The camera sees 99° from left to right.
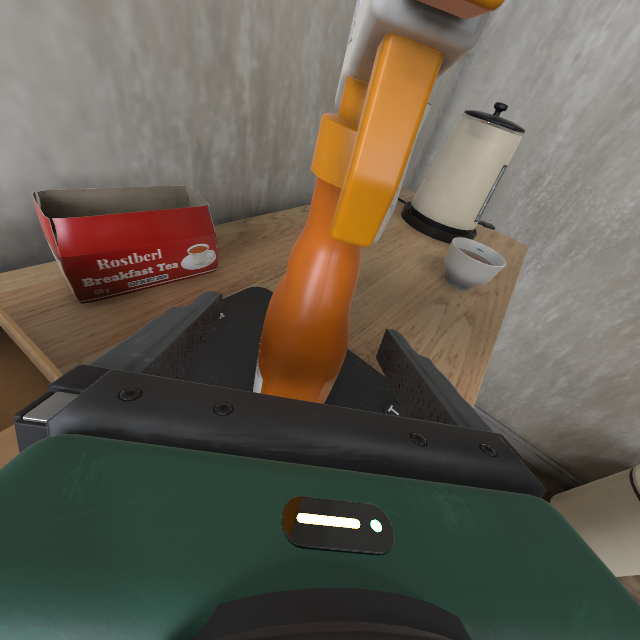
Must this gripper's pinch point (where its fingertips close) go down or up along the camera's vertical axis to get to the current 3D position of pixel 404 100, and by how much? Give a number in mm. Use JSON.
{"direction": "up", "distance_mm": 55}

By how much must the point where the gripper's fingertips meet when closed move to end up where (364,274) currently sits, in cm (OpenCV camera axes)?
(7.9, -7.5, 23.3)

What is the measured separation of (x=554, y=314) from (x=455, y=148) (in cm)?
72.7

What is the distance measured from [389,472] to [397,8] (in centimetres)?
9.4

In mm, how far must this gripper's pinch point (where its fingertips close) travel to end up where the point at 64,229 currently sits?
206

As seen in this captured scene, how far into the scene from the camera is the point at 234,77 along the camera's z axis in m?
0.338

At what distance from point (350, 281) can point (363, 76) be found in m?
0.072

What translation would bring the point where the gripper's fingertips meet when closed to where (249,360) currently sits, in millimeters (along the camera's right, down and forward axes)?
(-49, 29, 47)

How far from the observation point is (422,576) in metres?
0.041

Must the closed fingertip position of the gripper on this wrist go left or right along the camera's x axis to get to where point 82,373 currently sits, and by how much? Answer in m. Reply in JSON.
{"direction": "left", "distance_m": 0.056}

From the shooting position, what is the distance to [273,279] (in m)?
0.353

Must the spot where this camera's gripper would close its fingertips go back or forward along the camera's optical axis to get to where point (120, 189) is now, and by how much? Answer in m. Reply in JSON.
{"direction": "forward", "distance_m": 0.081}

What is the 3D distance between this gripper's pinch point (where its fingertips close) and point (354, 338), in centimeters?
13.6

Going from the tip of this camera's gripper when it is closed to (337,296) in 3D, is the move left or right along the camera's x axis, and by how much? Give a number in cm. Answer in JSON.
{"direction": "right", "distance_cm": 1.9}

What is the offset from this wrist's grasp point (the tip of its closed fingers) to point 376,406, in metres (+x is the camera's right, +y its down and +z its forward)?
(0.059, 0.068, 0.045)

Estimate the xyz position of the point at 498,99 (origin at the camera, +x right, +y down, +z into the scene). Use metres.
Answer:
(0.512, -0.632, 0.780)

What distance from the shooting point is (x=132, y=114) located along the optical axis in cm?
28.2

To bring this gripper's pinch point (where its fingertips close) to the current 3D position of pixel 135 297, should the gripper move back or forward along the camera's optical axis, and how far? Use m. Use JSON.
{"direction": "forward", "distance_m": 0.090}

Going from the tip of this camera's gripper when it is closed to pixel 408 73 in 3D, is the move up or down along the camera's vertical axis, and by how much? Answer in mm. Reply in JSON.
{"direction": "up", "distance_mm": 59}

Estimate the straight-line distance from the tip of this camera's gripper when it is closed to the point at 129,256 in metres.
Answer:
0.191
